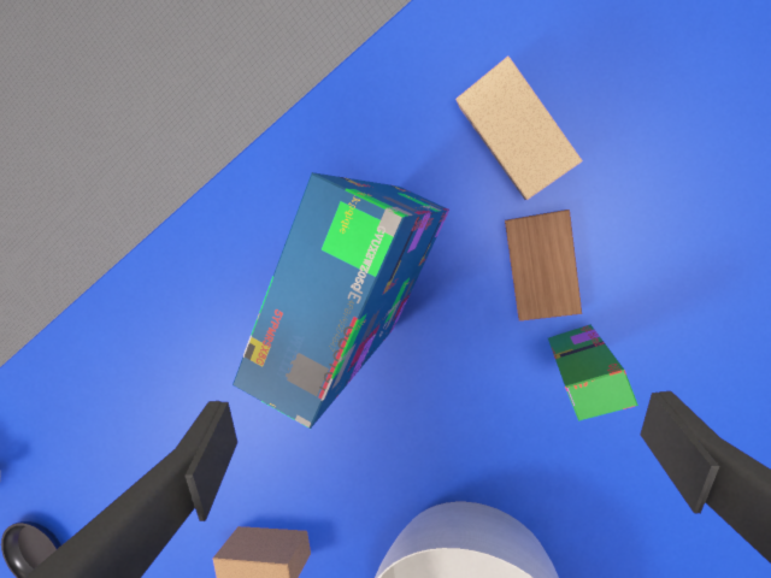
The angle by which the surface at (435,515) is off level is 77 degrees.
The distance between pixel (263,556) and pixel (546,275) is 13.1 in.
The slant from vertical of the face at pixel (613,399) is 90 degrees.
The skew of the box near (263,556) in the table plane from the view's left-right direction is 7 degrees.
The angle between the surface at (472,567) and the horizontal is 0 degrees.
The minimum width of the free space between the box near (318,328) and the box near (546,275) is 1.6 in.
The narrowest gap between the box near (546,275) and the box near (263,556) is 10.9 in.
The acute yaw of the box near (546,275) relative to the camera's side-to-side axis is 79 degrees.
